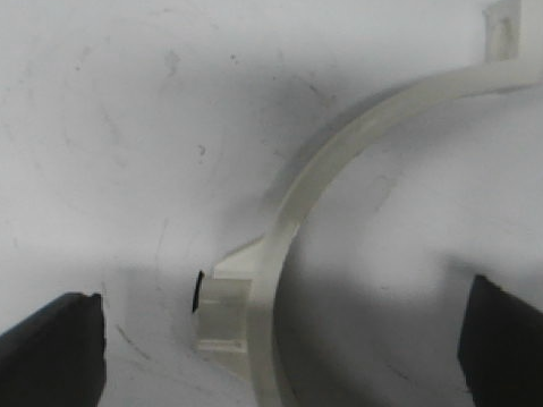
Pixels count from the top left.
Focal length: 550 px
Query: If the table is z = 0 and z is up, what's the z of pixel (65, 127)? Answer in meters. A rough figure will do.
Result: Its height is 0.00 m.
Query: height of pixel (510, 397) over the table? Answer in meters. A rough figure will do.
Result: It's 0.04 m up.
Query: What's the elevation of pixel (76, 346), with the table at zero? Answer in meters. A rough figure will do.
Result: Its height is 0.03 m.
